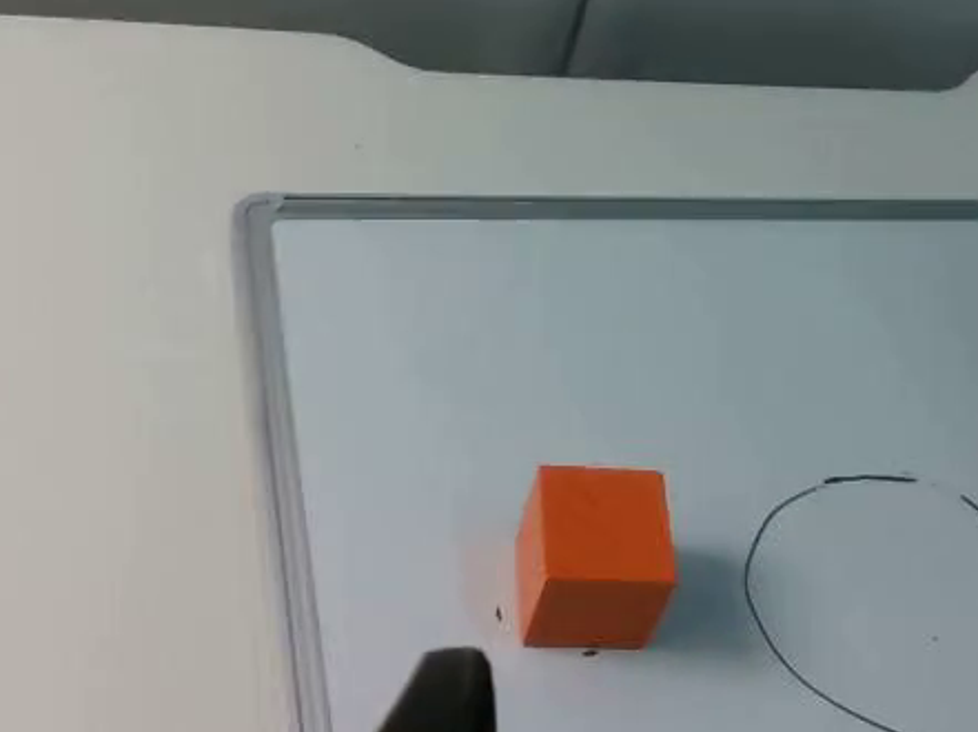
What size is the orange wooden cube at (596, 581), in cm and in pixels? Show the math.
Actual size: about 6.7 cm
Opposite edges: (596, 469), (596, 646)
Apparent size = 646 - 469 = 177 px
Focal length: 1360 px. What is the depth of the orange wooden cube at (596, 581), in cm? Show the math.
Distance from the camera = focal length * actual size / apparent size = 1360 * 6.7 / 177 = 51.5 cm
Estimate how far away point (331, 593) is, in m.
0.506
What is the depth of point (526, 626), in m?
0.497
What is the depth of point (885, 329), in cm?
66.8
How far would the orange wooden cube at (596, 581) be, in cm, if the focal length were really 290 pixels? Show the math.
Distance from the camera = focal length * actual size / apparent size = 290 * 6.7 / 177 = 11.0 cm
